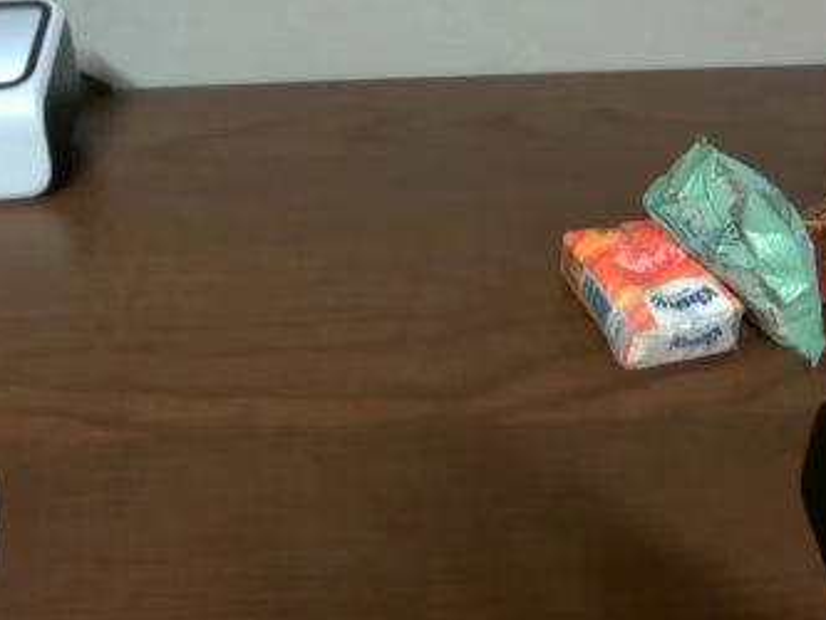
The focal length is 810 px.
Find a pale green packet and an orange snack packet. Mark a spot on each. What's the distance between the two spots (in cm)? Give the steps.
Pale green packet: at (715, 202), depth ≈ 37.7 cm
Orange snack packet: at (666, 311), depth ≈ 34.1 cm
Gap in the image plane ≈ 5.9 cm
Depth gap = 37.7 - 34.1 = 3.6 cm
Total distance = √(gap in the image plane² + depth gap²) = √(5.9² + 3.6²) = 6.9 cm
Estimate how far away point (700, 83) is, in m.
0.600
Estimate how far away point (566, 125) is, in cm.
54.8
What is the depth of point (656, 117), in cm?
55.2
